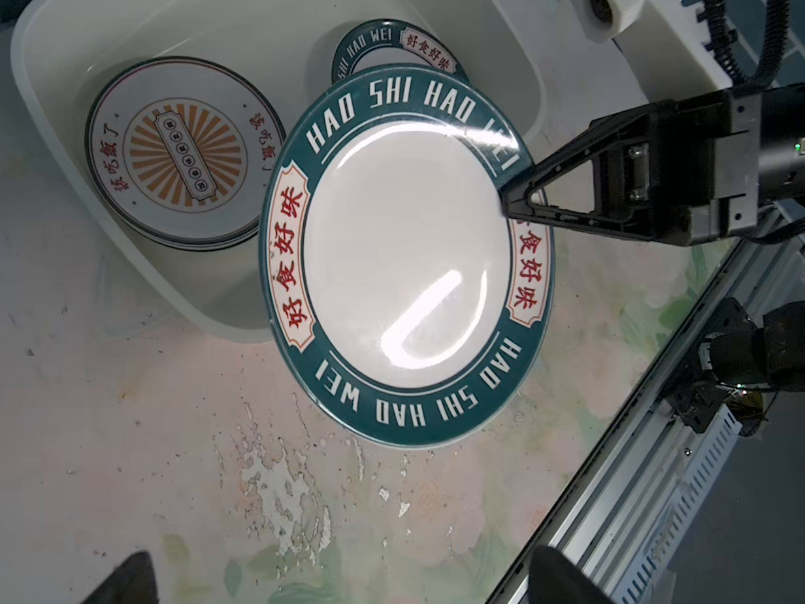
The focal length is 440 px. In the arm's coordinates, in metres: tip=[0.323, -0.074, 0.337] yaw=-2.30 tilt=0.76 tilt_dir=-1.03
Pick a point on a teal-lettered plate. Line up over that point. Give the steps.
Teal-lettered plate: at (406, 282)
Going straight down, the gripper lands at: (235, 469)
Offset right in the picture ≈ 0.066 m
Offset up in the picture ≈ 0.098 m
Picture right, in the arm's axes = (cos(yaw), sin(yaw)) = (cos(-2.30), sin(-2.30)) = (-0.666, -0.746)
Picture up, in the arm's axes = (-sin(yaw), cos(yaw)) = (0.746, -0.666)
Move = offset right × picture right + offset up × picture up = 0.066 × (-0.666, -0.746) + 0.098 × (0.746, -0.666) = (0.029, -0.115) m
Goal = tip + move = (0.323, -0.074) + (0.029, -0.115) = (0.352, -0.189) m
Length of the move = √(0.029² + (-0.115)²) = 0.119 m
Lined up already (within 0.02 m)? 0.119 ≥ 0.02, so no
